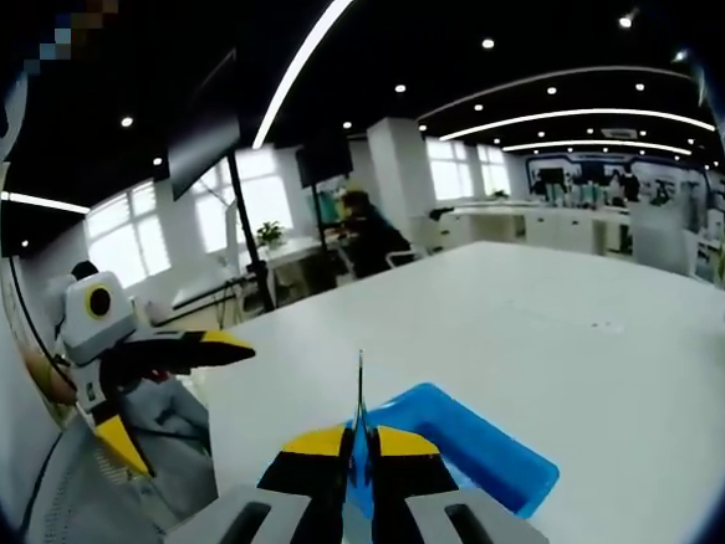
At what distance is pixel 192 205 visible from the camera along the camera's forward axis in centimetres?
344.9

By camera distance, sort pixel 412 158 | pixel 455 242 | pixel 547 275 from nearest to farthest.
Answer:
pixel 547 275 → pixel 455 242 → pixel 412 158

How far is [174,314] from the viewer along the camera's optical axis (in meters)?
3.42

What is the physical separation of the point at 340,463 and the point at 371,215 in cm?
228.9

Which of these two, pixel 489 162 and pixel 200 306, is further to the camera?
pixel 489 162

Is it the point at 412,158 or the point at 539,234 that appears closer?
the point at 539,234

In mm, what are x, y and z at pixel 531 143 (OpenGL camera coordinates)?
(4013, 3219, -4798)

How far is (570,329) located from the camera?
339 mm

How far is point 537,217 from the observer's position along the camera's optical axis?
2.19 meters

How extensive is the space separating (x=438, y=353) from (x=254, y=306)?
1.98m

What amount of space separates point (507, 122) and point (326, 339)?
5.40 meters

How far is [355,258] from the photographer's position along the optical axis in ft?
7.80

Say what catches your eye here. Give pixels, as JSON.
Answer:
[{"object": "tweezers", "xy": [361, 393]}]

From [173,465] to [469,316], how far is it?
52.6 cm

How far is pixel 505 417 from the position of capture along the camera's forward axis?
0.22m

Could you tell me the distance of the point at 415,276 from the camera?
791 millimetres

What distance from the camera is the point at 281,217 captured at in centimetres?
418.3

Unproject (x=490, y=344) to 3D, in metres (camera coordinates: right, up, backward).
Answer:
(0.202, -0.110, -0.366)
